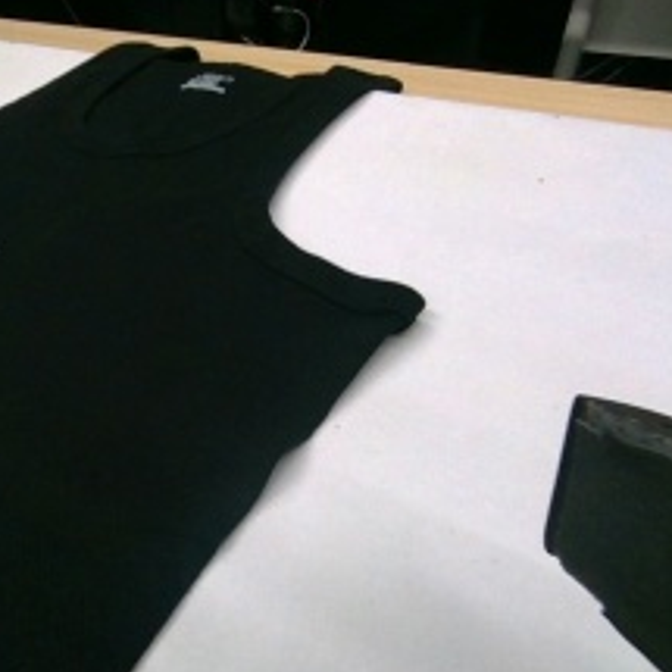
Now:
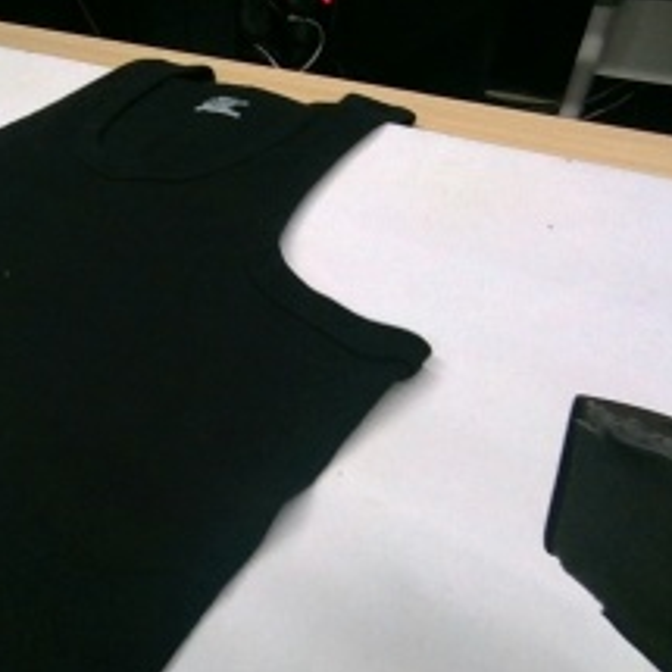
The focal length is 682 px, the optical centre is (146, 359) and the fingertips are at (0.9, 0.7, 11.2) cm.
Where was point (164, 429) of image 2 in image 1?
[158, 393]
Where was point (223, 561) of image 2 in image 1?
[221, 516]
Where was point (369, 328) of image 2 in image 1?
[360, 284]
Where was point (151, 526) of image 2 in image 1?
[147, 487]
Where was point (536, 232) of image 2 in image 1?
[527, 186]
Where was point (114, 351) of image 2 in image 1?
[105, 321]
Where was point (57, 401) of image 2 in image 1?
[50, 373]
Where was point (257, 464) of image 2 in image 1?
[253, 420]
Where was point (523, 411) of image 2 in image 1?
[519, 357]
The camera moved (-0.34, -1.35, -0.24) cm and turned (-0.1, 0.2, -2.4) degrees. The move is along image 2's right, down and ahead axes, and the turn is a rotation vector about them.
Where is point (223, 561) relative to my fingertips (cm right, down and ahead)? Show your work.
In image 1: (221, 516)
Lens distortion: small
With the camera's turn undone = (221, 516) rotated by (0.1, -0.2, 2.4) degrees = (212, 518)
Parallax in y = 518 − 561 = -43 px
Pixels from centre = 518 − 359 = 159 px
Depth = (focal length × move down − pixels from centre × move ahead) / parallax = (682 × (-1.35) − 159 × (-0.24)) / (-43) = (-920.7 − (-38.16)) / (-43) = -882.54 / (-43) = 20.5 cm
Right of the camera = (x − centre x) × depth / focal length = (223 − 146) × 20.5 / 682 = 2.3 cm
Down from the camera = (y − centre y) × depth / focal length = (561 − 359) × 20.5 / 682 = 6.1 cm
From the fingertips = (right, down, depth) − fingertips = (2.3, 6.1, 20.5) − (0.9, 0.7, 11.2) = (1.4, 5.4, 9.3) cm
Would the fingertips close on that exact spot? no
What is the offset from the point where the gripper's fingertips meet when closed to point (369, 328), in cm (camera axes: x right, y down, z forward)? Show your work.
In image 1: (360, 284)
Lens distortion: small
With the camera's turn undone = (360, 284) rotated by (0.1, -0.2, 2.4) degrees = (360, 292)
Parallax in y = 292 − 328 = -36 px
Pixels from centre = 292 − 359 = -67 px
Depth = (focal length × move down − pixels from centre × move ahead) / parallax = (682 × (-1.35) − (-67) × (-0.24)) / (-36) = (-920.7 − 16.08) / (-36) = -936.78 / (-36) = 26.0 cm
Right of the camera = (x − centre x) × depth / focal length = (369 − 146) × 26.0 / 682 = 8.5 cm
Down from the camera = (y − centre y) × depth / focal length = (328 − 359) × 26.0 / 682 = -1.2 cm
From the fingertips = (right, down, depth) − fingertips = (8.5, -1.2, 26.0) − (0.9, 0.7, 11.2) = (7.6, -1.9, 14.8) cm
Would the fingertips close on that exact spot? no
